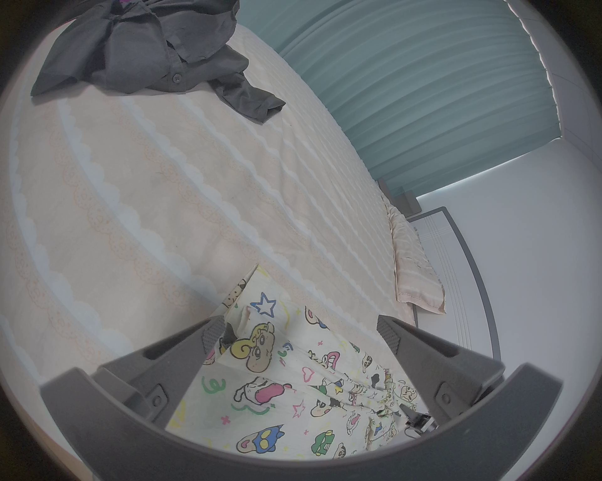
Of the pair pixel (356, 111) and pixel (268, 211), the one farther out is pixel (356, 111).
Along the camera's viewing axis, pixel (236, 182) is 18.6 centimetres out.
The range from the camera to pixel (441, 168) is 114.3 centimetres.
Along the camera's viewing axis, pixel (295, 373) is 14.3 centimetres out.
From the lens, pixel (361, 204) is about 57.5 centimetres away.
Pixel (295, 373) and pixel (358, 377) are 18.5 centimetres apart.
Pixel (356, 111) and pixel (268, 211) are 138.0 centimetres apart.
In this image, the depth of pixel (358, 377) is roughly 23.6 centimetres.
